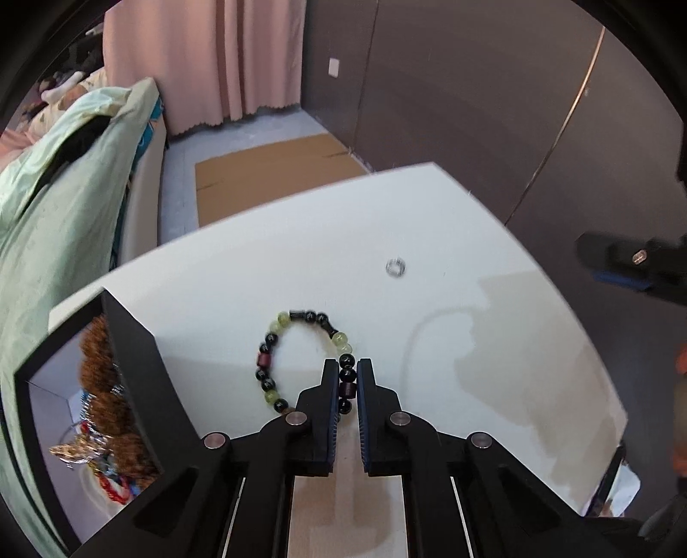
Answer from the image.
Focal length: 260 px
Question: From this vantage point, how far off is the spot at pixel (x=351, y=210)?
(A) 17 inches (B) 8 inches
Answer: B

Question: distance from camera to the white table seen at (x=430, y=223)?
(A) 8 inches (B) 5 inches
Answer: A

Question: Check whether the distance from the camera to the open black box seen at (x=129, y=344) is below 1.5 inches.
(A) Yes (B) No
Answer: B

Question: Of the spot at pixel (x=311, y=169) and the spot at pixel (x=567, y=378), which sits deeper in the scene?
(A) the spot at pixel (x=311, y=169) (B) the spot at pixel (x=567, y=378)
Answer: A

